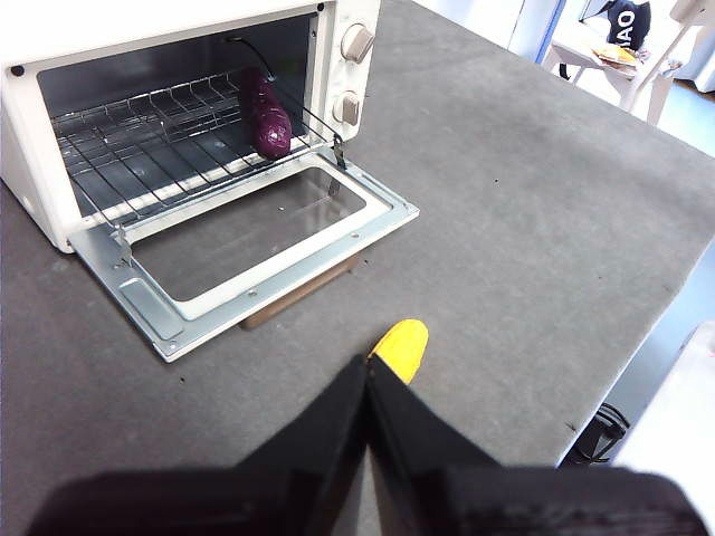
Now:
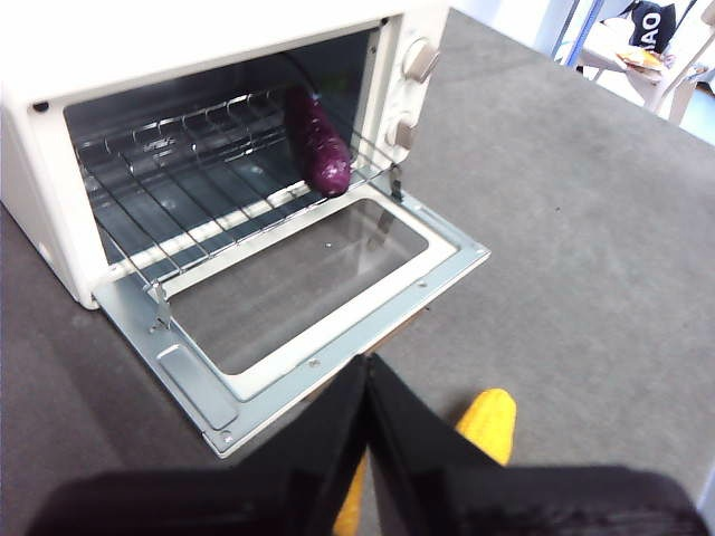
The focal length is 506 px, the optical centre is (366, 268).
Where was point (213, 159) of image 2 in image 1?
[180, 134]
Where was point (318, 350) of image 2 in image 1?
[258, 284]
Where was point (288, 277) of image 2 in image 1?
[244, 234]
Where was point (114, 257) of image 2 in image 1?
[88, 211]
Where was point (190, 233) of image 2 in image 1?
[154, 193]
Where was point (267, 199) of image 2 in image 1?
[224, 166]
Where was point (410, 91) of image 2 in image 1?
[351, 71]
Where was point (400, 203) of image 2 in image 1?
[344, 171]
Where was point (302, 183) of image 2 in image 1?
[256, 153]
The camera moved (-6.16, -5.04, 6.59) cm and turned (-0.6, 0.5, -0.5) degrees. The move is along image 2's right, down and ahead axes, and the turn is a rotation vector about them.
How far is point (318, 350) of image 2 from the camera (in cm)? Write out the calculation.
In image 1: (258, 284)
Lens distortion: small
With the camera's turn undone = (258, 284) rotated by (0.6, -0.5, 0.5) degrees = (253, 278)
Shift in y = 278 - 350 = -72 px
Pixels from centre = 278 - 268 = 10 px
Depth = (focal length × move down - pixels from centre × move ahead) / shift = (506 × (-5.04) - 10 × 6.59) / (-72) = (-2550.24 - 65.9) / (-72) = -2616.14 / (-72) = 36.3 cm
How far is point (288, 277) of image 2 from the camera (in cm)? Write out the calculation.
In image 1: (244, 234)
Lens distortion: small
With the camera's turn undone = (244, 234) rotated by (0.6, -0.5, 0.5) degrees = (240, 228)
Shift in y = 228 - 277 = -49 px
Pixels from centre = 228 - 268 = -40 px
Depth = (focal length × move down - pixels from centre × move ahead) / shift = (506 × (-5.04) - (-40) × 6.59) / (-49) = (-2550.24 - (-263.6)) / (-49) = -2286.64 / (-49) = 46.7 cm
